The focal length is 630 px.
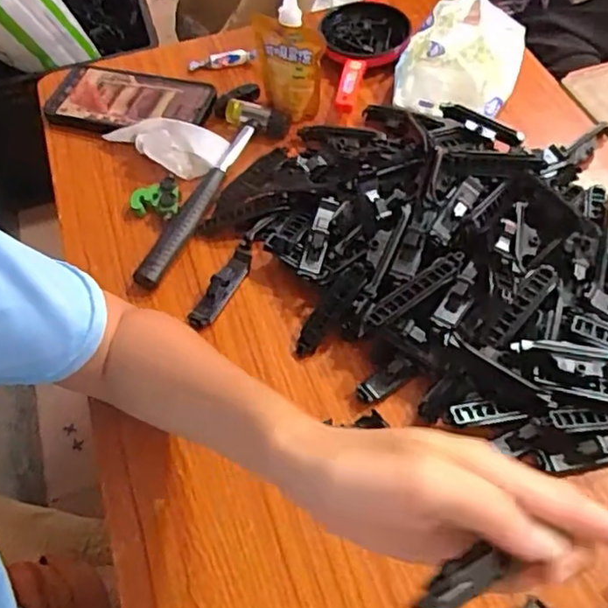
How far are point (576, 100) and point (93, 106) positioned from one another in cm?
48.0

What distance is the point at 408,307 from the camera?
0.443 m

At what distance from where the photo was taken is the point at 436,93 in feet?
1.966

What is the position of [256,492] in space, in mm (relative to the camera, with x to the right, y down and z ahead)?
(-31, 123, 419)

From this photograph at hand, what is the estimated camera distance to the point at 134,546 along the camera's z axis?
1.319 feet

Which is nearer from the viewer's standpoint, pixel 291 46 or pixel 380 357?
pixel 380 357

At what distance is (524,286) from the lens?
457 mm

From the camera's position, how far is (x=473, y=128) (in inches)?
22.50

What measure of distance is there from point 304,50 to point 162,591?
1.452ft

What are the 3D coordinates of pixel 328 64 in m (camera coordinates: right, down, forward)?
(0.026, -0.253, 0.659)

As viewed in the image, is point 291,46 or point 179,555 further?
point 291,46

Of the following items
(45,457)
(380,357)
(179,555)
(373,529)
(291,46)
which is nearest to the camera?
(373,529)

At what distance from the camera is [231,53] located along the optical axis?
66.0 cm

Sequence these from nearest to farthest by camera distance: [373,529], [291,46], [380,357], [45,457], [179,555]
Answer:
1. [373,529]
2. [179,555]
3. [380,357]
4. [291,46]
5. [45,457]

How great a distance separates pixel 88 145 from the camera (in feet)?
1.983

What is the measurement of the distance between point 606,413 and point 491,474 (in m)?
0.223

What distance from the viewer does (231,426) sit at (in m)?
0.311

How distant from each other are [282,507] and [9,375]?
18.6cm

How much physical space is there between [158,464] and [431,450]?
0.799 ft

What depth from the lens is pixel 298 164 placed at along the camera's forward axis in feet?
1.786

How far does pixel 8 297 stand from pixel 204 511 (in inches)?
7.27

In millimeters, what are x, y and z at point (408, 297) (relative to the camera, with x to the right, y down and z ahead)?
(74, -5, 448)

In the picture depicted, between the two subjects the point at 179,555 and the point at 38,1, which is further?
the point at 38,1
